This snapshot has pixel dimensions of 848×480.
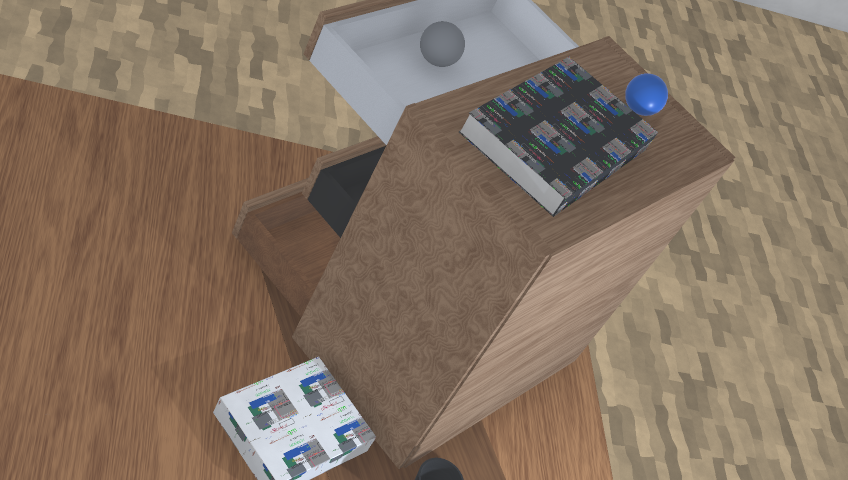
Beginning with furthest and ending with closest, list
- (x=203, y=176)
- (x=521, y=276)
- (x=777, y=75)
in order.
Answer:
(x=777, y=75) > (x=203, y=176) > (x=521, y=276)

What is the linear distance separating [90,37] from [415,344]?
211.0 centimetres

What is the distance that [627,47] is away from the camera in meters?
4.349

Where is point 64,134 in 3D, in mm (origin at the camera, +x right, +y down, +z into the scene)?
(-566, -166, 1868)

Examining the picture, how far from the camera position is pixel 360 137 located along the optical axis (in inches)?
137.12

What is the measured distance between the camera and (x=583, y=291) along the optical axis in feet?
5.283

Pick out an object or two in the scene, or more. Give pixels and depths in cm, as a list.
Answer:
- box (294, 423): 162.7 cm

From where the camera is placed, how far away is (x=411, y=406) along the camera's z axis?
5.327 ft

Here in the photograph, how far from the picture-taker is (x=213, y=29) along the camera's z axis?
3.553 meters

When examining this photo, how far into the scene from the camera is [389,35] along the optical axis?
5.435 feet

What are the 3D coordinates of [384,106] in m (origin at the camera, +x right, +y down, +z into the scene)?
(-0.050, -0.169, 1.506)

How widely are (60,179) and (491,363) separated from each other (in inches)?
28.81

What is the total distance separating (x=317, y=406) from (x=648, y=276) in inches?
81.56

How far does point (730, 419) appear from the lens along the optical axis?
3.292 meters

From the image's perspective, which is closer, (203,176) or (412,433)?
(412,433)

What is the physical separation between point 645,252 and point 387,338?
1.280 ft

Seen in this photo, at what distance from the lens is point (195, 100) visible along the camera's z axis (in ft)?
10.914

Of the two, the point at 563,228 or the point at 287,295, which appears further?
the point at 287,295
